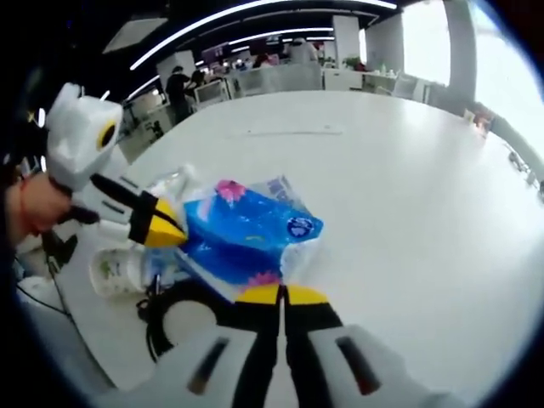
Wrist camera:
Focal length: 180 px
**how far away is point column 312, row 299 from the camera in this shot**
9.2cm

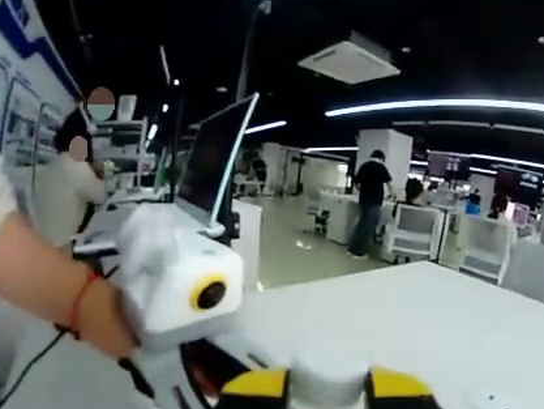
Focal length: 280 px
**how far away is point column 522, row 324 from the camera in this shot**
37.7cm

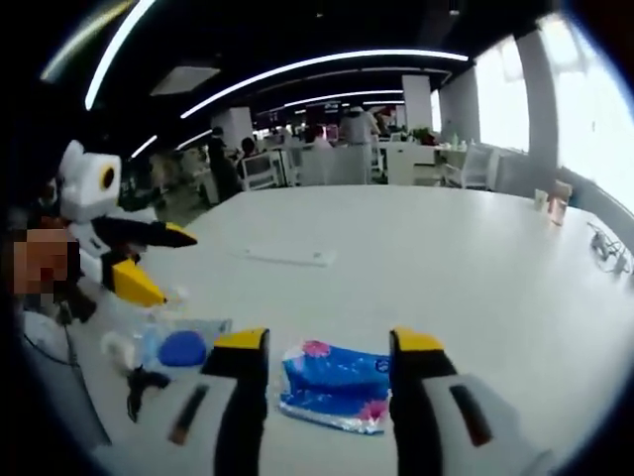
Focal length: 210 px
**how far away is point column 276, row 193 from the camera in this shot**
100.3cm

